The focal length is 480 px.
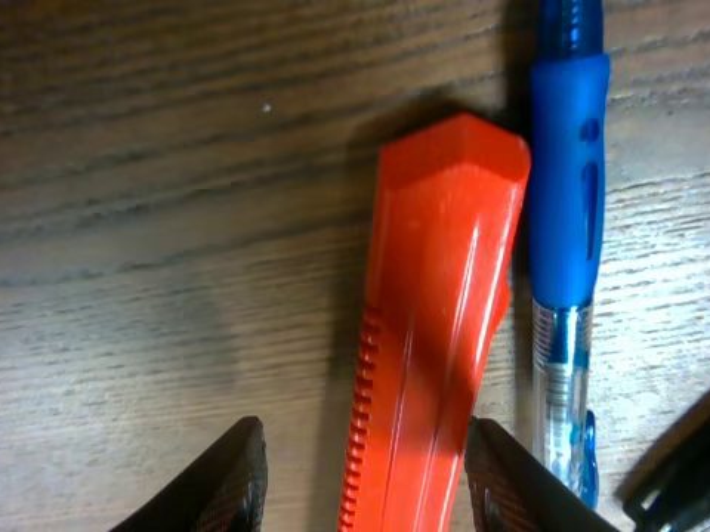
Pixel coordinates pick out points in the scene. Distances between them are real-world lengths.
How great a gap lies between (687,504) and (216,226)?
0.122m

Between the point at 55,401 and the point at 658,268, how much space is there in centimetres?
13.5

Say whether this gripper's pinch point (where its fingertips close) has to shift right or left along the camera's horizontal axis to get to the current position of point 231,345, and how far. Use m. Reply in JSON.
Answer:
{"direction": "left", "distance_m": 0.029}

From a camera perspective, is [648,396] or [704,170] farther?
[648,396]

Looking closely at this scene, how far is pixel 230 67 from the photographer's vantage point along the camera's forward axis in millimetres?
78

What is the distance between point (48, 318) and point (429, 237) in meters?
0.083

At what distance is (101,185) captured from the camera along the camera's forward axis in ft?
0.291

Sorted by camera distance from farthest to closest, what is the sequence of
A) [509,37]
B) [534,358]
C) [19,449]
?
[19,449], [534,358], [509,37]

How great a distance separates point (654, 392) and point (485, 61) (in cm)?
8.1

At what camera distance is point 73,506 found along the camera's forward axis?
0.430 ft

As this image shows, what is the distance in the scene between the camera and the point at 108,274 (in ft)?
0.319

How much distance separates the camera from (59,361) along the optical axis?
108 mm

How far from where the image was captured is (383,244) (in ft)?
0.262

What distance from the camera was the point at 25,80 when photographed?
0.266ft

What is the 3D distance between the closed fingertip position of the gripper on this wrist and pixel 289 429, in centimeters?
2.7

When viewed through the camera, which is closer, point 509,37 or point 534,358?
point 509,37

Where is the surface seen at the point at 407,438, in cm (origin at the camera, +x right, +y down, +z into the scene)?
(1.0, 3.3, 9.2)

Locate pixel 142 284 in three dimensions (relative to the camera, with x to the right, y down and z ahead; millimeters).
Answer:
(-43, 4, 98)

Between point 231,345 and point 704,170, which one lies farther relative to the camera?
point 231,345

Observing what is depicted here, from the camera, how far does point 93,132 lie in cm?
8.4

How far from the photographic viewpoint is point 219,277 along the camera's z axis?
96 mm

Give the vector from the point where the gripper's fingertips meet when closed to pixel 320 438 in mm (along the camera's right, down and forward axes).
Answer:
(-11, 7, 20)

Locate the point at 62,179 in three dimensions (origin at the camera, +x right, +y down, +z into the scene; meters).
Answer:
(-0.053, -0.016, 0.089)

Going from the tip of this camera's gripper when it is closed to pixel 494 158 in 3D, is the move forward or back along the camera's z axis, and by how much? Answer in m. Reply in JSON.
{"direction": "back", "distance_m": 0.022}

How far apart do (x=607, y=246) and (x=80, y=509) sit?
0.147m

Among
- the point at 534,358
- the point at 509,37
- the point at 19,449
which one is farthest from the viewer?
the point at 19,449

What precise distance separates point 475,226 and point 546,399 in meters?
0.046
